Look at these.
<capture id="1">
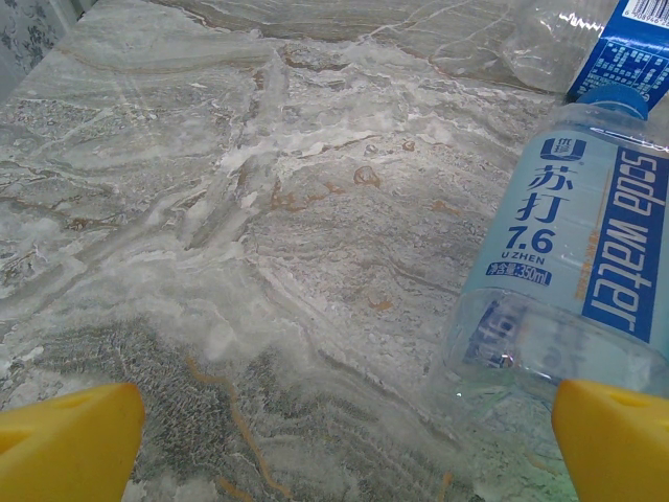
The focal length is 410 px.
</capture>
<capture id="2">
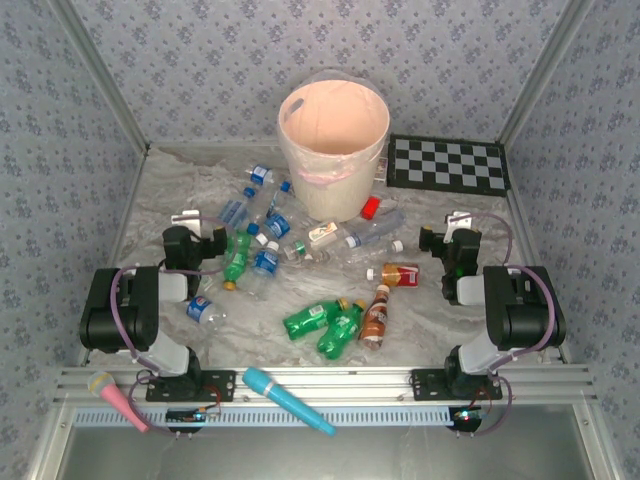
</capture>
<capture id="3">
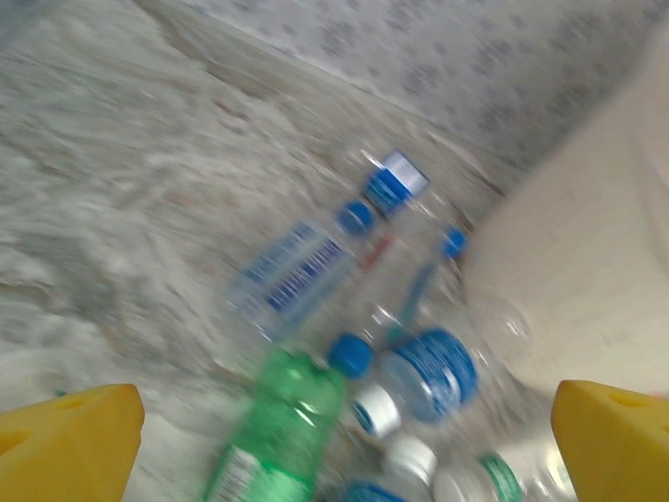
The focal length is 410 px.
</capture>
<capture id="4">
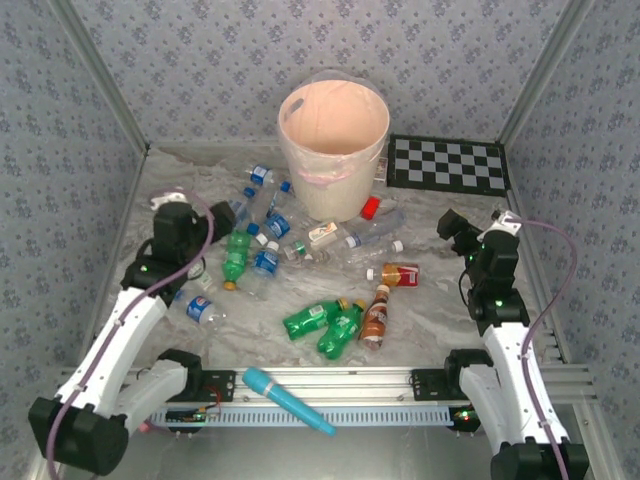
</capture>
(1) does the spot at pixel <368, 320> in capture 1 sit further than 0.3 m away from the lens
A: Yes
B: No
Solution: B
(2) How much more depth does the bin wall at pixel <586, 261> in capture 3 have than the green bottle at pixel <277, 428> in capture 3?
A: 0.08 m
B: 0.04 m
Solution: B
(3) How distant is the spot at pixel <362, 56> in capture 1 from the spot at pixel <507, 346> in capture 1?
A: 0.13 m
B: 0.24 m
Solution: B
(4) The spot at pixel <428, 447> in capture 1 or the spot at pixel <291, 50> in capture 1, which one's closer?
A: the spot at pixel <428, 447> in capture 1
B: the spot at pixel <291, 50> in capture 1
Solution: A
